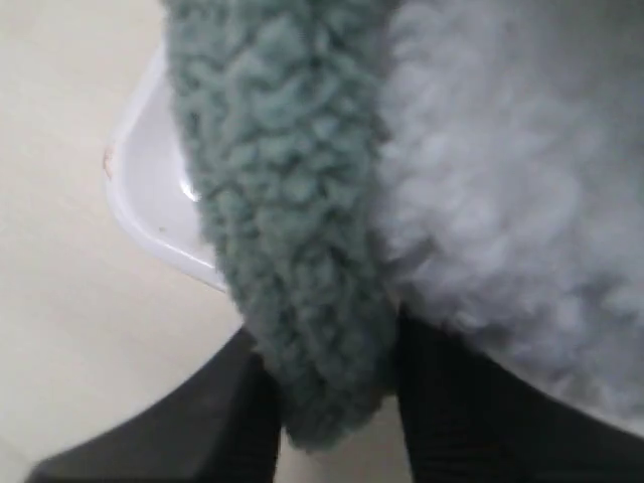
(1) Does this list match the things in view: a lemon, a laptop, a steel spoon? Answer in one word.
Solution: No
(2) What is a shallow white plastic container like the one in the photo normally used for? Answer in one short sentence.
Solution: It is normally used for holding or carrying things.
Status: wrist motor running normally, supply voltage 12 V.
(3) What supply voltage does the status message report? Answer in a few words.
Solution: 12 V
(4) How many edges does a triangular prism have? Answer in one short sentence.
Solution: A triangular prism has nine edges.
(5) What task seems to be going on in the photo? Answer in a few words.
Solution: Gripping a fuzzy green item
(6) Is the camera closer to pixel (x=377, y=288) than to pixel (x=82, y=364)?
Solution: yes
